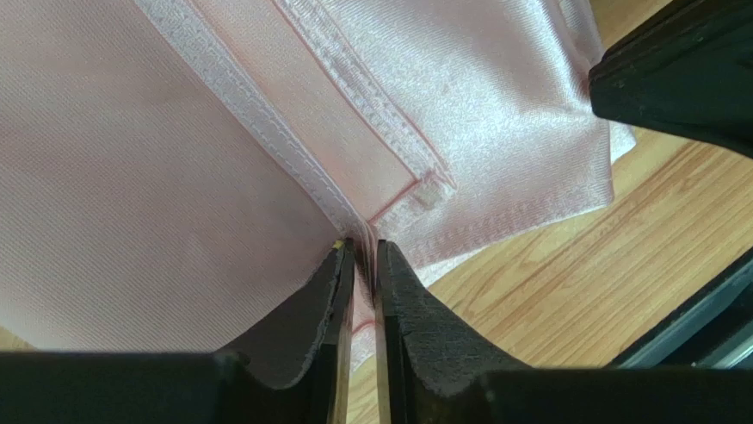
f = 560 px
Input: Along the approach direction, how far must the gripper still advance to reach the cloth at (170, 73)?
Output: about 0.015 m
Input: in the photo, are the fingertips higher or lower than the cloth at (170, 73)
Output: lower
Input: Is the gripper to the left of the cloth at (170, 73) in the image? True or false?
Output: false
